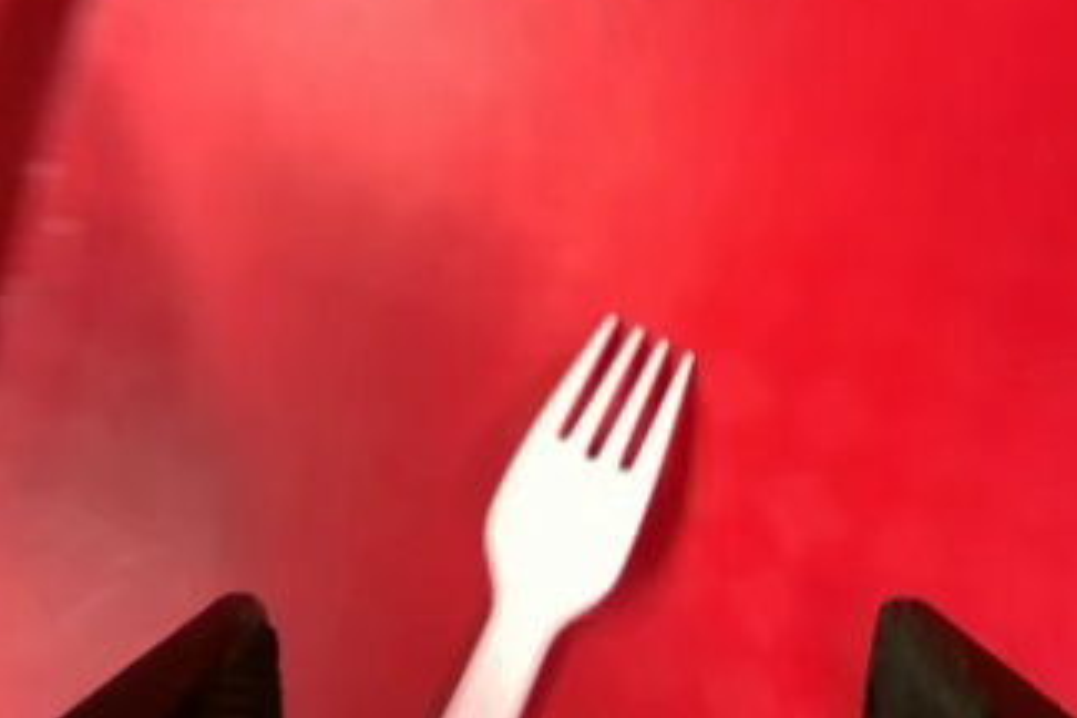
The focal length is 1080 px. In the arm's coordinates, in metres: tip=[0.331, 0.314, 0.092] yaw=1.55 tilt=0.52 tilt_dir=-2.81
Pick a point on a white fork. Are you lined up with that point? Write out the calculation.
White fork: at (570, 503)
Spot straight below the gripper: (684, 478)
Offset right in the picture ≈ -0.020 m
Offset up in the picture ≈ -0.004 m
Picture right, in the arm's axes = (cos(yaw), sin(yaw)) = (cos(1.55), sin(1.55)) = (0.021, 1.000)
Picture up, in the arm's axes = (-sin(yaw), cos(yaw)) = (-1.000, 0.021)
Move = offset right × picture right + offset up × picture up = -0.020 × (0.021, 1.000) + (-0.004) × (-1.000, 0.021) = (0.004, -0.020) m
Goal = tip + move = (0.331, 0.314) + (0.004, -0.020) = (0.335, 0.294) m
Distance to move = √(0.004² + (-0.020)²) = 0.02040 m
Lined up (within 0.02 m)? 0.02040 ≥ 0.02, so no
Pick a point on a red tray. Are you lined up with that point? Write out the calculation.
Red tray: at (985, 28)
Spot straight below the gripper: (684, 478)
Offset right in the picture ≈ 0.052 m
Offset up in the picture ≈ 0.078 m
Picture right, in the arm's axes = (cos(yaw), sin(yaw)) = (cos(1.55), sin(1.55)) = (0.021, 1.000)
Picture up, in the arm's axes = (-sin(yaw), cos(yaw)) = (-1.000, 0.021)
Move = offset right × picture right + offset up × picture up = 0.052 × (0.021, 1.000) + 0.078 × (-1.000, 0.021) = (-0.077, 0.054) m
Goal = tip + move = (0.331, 0.314) + (-0.077, 0.054) = (0.254, 0.368) m
Distance to move = √((-0.077)² + 0.054²) = 0.094 m
Lined up (within 0.02 m)? 0.094 ≥ 0.02, so no
